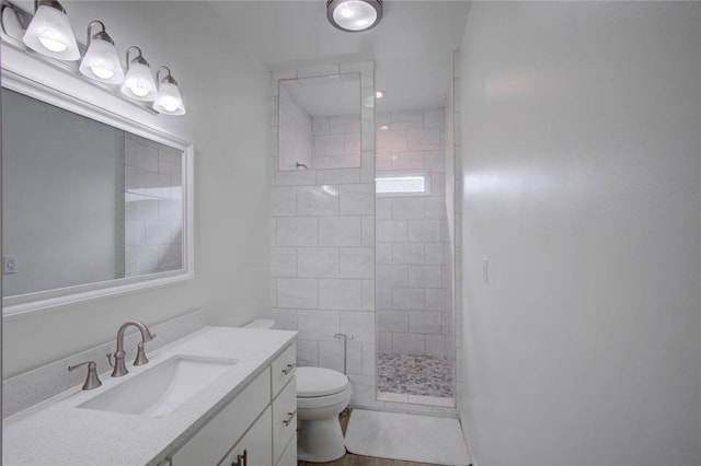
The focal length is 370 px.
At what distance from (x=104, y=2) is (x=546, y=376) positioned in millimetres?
1901

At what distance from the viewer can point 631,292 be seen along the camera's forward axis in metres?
0.65

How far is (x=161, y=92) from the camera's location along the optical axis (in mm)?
1529

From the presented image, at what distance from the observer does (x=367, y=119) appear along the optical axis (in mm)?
2625

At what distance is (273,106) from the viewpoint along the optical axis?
277cm

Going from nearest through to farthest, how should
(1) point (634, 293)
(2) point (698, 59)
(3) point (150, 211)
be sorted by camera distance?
(2) point (698, 59), (1) point (634, 293), (3) point (150, 211)

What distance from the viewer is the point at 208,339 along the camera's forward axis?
1.67 m

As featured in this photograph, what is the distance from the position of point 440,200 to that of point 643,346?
2.97 meters

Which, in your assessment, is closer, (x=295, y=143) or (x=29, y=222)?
(x=29, y=222)

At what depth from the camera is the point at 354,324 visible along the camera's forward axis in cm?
264

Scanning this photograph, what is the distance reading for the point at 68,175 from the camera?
120 centimetres

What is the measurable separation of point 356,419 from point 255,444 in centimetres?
131

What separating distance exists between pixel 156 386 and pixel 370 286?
5.05 ft

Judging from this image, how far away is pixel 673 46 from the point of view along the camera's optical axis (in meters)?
0.56

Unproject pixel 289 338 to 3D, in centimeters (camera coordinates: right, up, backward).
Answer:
(-28, -49, -169)

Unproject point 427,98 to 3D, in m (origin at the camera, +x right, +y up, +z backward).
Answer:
(0.69, 1.19, -3.27)

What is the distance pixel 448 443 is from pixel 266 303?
1.50 m

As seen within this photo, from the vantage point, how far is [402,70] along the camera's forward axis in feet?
8.91

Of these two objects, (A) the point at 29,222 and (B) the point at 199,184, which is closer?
(A) the point at 29,222

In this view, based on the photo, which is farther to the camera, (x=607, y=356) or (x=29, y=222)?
(x=29, y=222)

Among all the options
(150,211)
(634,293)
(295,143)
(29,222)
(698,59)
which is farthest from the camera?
(295,143)

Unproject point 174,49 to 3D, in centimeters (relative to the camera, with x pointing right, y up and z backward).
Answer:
(-82, 86, -172)

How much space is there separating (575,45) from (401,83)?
7.50 feet
